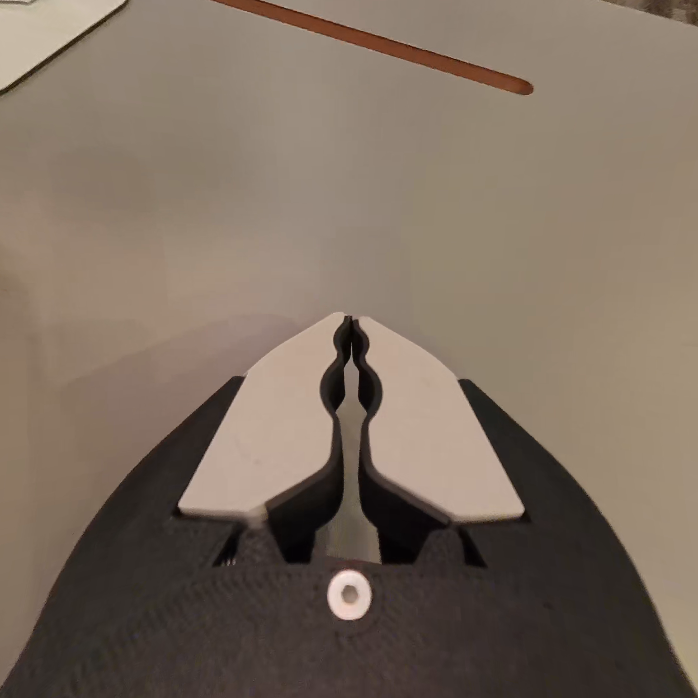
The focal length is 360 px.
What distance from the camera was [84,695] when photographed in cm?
4.3

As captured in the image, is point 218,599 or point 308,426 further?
point 308,426

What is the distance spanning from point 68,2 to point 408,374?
0.384m

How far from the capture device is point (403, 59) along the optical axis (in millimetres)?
273

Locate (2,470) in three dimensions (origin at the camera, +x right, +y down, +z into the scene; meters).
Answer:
(-0.139, 0.049, 0.148)

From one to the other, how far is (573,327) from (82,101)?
1.082 feet

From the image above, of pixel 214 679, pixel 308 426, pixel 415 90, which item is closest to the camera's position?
pixel 214 679

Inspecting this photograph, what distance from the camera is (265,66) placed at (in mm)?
259

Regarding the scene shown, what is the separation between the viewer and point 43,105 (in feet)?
0.748

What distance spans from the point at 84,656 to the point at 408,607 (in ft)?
0.133

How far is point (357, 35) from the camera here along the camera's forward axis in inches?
11.13

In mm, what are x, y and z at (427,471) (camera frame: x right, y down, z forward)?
(16, 24, 72)

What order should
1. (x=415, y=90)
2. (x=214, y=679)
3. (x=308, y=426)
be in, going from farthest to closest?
(x=415, y=90) → (x=308, y=426) → (x=214, y=679)

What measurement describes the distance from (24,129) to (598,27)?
1.480 ft

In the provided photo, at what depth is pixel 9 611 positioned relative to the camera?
0.432ft

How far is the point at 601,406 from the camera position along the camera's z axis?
0.582ft

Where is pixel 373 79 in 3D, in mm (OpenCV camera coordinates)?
(19, -197, 262)

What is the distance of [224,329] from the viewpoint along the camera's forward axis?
17.9 centimetres

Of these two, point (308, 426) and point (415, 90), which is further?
point (415, 90)

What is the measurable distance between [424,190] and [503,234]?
5.5 centimetres

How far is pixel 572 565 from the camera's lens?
0.191 ft
